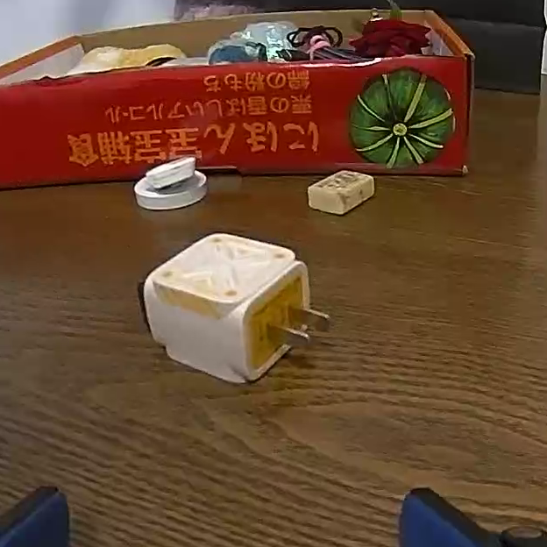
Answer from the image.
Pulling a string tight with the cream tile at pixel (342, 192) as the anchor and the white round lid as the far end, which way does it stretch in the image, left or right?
left
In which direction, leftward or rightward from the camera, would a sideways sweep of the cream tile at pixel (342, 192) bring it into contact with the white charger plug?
leftward
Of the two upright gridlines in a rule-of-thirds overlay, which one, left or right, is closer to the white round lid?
left
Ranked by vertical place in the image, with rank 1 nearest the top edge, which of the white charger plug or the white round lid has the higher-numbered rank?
the white charger plug
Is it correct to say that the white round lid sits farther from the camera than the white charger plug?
yes
